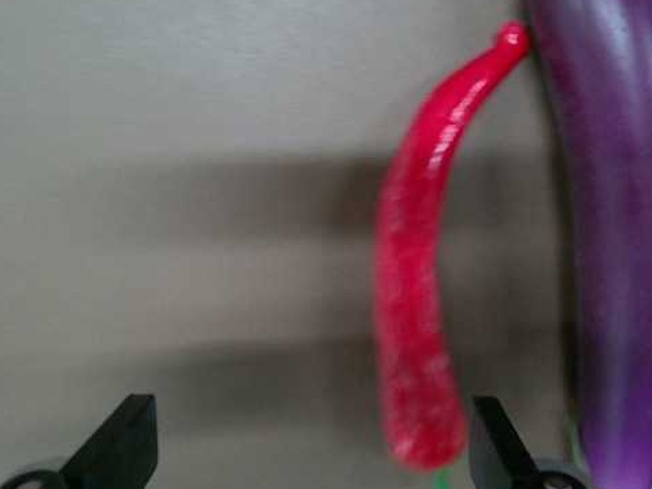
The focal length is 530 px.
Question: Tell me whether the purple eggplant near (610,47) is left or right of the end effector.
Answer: right

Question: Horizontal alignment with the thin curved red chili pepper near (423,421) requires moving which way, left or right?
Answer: right

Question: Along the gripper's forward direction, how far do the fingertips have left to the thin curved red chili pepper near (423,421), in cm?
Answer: 2.9

